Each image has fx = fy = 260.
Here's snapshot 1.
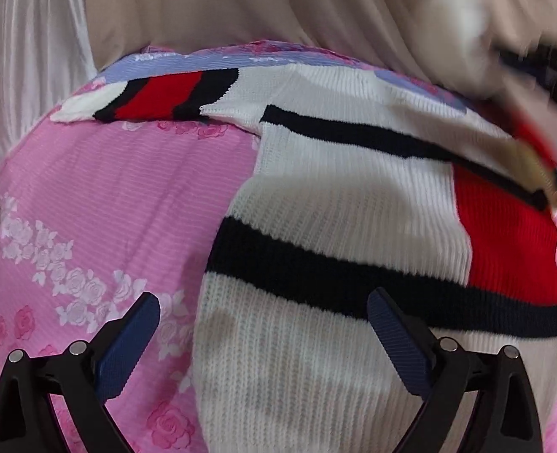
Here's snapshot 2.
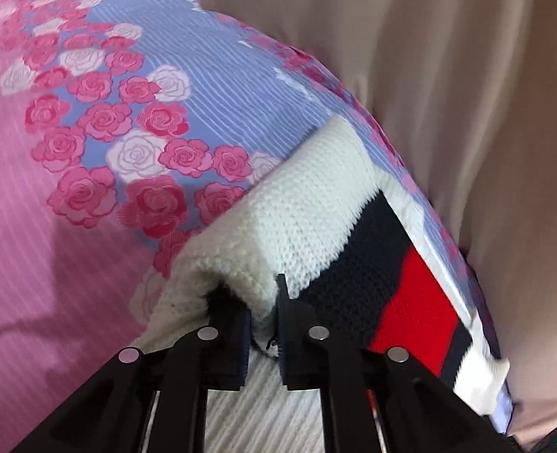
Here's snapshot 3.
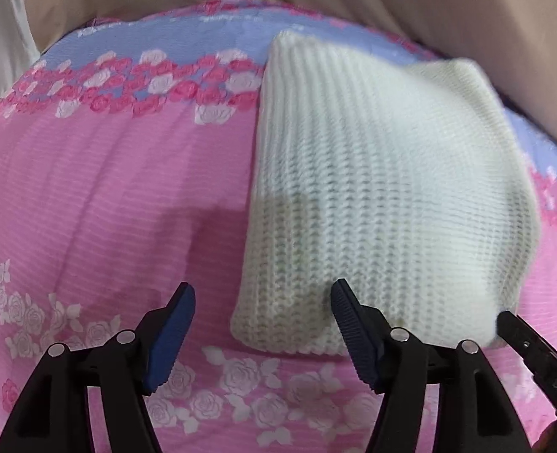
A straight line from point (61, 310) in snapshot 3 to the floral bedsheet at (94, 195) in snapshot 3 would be 87 millimeters long.
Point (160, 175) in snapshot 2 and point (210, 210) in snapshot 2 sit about 40 millimeters from each other.
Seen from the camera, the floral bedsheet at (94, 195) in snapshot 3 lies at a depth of 156 millimeters.
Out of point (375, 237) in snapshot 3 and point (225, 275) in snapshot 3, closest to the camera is point (375, 237) in snapshot 3.
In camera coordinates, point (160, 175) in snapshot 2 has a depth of 151 millimeters.
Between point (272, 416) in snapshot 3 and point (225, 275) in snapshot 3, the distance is 90 millimeters.
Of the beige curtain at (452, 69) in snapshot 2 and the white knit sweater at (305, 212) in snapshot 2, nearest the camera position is the white knit sweater.
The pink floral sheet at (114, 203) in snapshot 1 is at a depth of 267 millimeters.
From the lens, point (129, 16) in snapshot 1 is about 384 millimeters away.
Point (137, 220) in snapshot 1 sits 256 millimeters from the camera.
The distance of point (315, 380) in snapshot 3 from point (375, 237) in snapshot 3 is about 86 millimeters.
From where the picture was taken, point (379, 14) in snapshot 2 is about 262 millimeters away.
